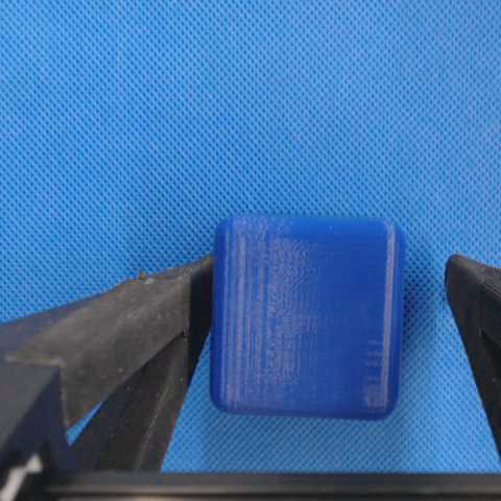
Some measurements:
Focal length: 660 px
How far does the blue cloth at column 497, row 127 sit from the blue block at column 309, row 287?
0.08 metres.

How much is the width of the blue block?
0.04 metres.

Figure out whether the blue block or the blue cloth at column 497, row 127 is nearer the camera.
The blue block.

